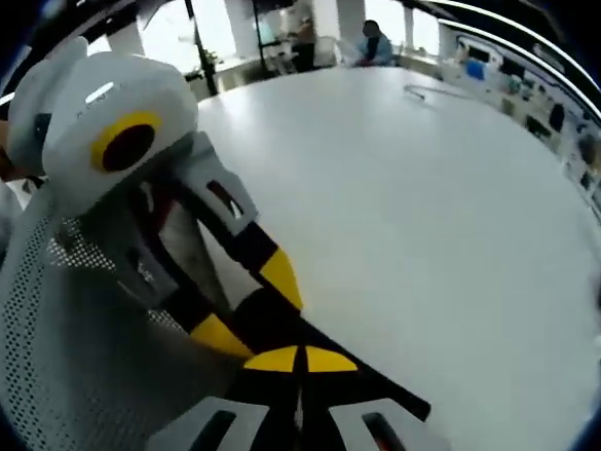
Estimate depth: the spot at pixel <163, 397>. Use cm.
Approx. 10.1 cm.

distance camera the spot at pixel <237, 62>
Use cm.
Approx. 180.7 cm.

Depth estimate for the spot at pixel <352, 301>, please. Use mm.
Approx. 150 mm.

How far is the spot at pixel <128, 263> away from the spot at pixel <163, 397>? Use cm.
Approx. 11.2 cm.

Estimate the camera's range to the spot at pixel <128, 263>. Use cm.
Approx. 8.6 cm.

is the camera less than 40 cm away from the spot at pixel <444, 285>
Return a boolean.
True

